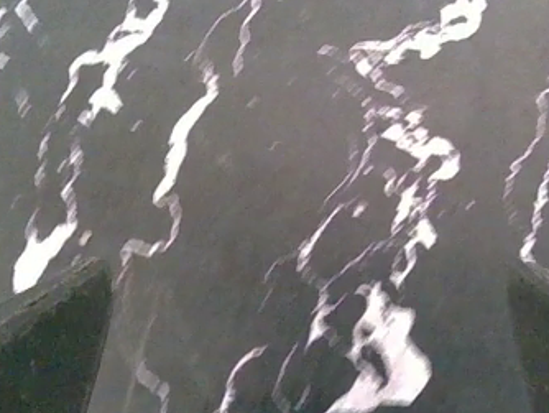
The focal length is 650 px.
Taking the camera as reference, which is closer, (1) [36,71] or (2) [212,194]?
(2) [212,194]

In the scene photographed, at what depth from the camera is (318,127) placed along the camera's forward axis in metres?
0.25

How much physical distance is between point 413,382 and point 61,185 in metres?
0.14

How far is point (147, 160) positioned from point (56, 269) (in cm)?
5.1

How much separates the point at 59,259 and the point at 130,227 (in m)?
0.03

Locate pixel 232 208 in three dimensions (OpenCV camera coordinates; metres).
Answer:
(-0.015, 0.001, 0.236)

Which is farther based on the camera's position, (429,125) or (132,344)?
(429,125)

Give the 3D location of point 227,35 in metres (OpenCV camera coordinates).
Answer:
(-0.020, -0.072, 0.273)

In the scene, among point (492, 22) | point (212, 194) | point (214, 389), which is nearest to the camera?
point (214, 389)

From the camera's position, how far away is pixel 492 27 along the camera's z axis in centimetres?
26.5

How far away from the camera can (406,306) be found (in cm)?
21.3

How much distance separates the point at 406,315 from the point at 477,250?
35 mm

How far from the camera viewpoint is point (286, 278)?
0.22 metres

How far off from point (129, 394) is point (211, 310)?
37 mm

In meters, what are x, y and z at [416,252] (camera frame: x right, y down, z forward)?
(0.050, 0.016, 0.222)

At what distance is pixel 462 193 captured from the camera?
231mm

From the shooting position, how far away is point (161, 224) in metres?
0.23

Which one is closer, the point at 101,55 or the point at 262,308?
the point at 262,308

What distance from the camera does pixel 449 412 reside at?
7.77 inches

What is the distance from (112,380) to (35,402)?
0.329ft

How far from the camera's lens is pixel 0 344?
0.10 m

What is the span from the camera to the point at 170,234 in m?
0.23

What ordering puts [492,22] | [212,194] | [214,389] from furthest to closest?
1. [492,22]
2. [212,194]
3. [214,389]
